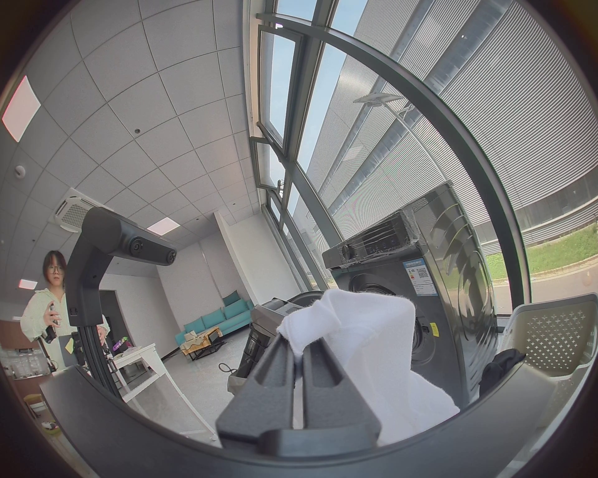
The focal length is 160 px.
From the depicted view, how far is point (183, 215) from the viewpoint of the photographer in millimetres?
3262

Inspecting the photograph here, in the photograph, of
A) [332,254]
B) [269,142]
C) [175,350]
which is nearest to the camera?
[332,254]

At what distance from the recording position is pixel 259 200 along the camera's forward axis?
177.48 inches

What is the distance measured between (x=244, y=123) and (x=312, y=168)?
139.4 centimetres

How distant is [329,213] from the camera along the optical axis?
1.850 meters

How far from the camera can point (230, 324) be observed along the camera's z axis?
3712 millimetres

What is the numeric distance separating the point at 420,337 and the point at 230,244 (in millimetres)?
4103

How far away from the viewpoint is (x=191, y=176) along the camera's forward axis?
2449 millimetres

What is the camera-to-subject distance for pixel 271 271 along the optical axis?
4.497m

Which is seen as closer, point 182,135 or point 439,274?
point 439,274

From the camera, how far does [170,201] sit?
2626 mm

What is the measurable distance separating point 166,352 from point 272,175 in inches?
238.33

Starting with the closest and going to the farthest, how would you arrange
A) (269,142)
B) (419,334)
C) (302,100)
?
(419,334) → (302,100) → (269,142)

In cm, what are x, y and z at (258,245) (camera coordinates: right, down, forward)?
(-113.7, 21.8, 467.3)

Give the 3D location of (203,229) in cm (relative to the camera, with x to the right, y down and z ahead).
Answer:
(-273.2, -25.6, 430.3)

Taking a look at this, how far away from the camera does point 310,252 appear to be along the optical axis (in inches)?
125.68

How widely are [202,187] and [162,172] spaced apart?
92.3 cm

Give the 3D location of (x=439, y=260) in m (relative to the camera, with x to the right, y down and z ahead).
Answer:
(0.369, 0.057, 0.334)

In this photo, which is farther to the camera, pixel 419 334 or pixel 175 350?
pixel 175 350

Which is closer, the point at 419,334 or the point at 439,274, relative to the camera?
the point at 439,274

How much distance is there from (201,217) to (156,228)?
1.147 metres

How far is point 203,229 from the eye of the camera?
4.287 metres

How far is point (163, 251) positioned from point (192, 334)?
401.9 cm
